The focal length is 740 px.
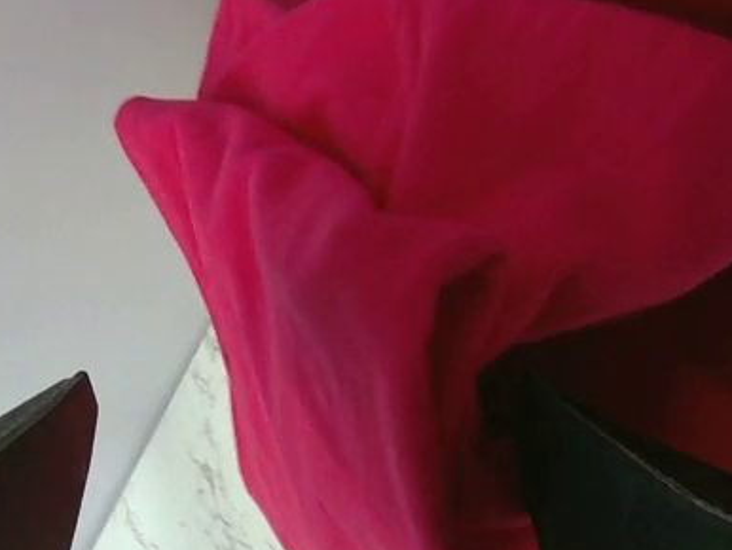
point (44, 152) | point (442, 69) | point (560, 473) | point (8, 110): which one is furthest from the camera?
point (44, 152)

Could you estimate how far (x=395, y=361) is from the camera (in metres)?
0.12

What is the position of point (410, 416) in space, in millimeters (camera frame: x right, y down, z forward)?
(7, 24, 124)

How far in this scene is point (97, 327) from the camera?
529 millimetres

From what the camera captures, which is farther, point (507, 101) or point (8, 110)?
point (8, 110)

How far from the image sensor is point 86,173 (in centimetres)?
42.3

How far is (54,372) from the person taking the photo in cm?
54.5

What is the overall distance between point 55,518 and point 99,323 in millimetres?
429

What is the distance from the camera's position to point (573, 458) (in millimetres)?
119

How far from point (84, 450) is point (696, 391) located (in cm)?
12.2

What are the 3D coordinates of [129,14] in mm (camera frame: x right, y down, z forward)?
(-118, -130, 365)

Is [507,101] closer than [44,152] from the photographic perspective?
Yes

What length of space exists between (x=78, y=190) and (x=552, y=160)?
0.36 meters

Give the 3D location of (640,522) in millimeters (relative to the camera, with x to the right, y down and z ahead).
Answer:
(35, 32, 96)

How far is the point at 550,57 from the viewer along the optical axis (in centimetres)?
14.3

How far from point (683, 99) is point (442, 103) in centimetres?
4.2

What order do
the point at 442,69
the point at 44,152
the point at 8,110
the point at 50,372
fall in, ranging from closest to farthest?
the point at 442,69 → the point at 8,110 → the point at 44,152 → the point at 50,372

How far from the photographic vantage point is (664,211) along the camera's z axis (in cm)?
12.9

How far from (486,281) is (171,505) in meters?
0.59

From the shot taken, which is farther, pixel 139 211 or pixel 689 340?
pixel 139 211

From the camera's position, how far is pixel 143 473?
69.1cm

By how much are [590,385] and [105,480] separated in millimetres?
653

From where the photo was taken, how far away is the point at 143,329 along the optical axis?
557mm
